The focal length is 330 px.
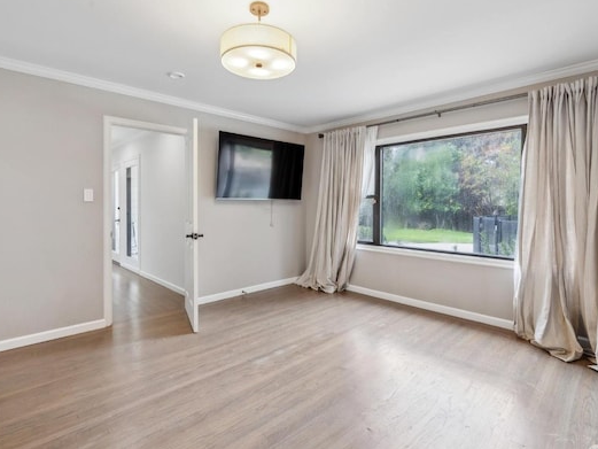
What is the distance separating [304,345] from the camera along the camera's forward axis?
117 inches

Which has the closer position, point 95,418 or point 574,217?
point 95,418

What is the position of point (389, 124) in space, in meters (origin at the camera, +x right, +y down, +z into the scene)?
(1.15, -1.28, 4.25)

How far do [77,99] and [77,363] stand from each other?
2.34 meters

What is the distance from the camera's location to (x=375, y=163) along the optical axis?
4.50 meters

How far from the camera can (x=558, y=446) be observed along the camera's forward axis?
1749 millimetres

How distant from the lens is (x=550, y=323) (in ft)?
9.47

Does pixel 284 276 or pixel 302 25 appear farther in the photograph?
pixel 284 276

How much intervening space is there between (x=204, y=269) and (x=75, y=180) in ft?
5.68

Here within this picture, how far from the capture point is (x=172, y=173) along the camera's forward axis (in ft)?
15.8

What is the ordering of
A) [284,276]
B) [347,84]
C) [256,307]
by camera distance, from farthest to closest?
[284,276], [256,307], [347,84]

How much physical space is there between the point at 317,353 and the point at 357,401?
72 cm

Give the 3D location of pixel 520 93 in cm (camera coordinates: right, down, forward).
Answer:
(212, -125, 319)

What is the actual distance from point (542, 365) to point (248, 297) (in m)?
3.14

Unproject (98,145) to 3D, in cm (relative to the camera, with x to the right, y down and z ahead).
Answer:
(-197, -78, 325)

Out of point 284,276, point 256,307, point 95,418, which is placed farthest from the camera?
point 284,276

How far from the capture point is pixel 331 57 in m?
2.75

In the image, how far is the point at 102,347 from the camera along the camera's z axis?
2.90 m

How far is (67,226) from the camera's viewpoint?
10.2 feet

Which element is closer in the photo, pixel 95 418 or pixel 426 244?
pixel 95 418

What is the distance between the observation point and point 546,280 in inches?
115

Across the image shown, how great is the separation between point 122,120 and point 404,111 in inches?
126

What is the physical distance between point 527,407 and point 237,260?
11.2 ft
